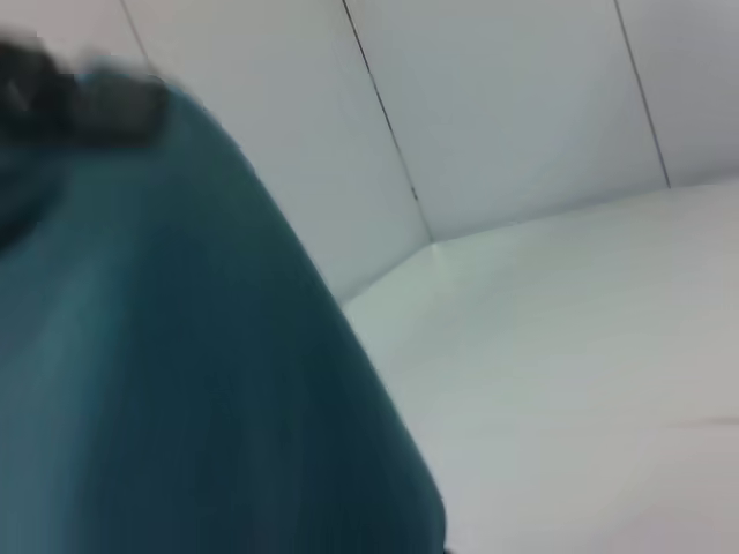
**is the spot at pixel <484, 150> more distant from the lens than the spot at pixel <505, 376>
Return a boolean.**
True

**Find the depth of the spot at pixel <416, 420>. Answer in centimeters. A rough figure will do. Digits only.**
55

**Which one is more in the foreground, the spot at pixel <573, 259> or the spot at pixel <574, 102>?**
spot at pixel <573, 259>

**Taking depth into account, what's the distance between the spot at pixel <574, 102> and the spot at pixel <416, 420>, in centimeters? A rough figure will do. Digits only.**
60

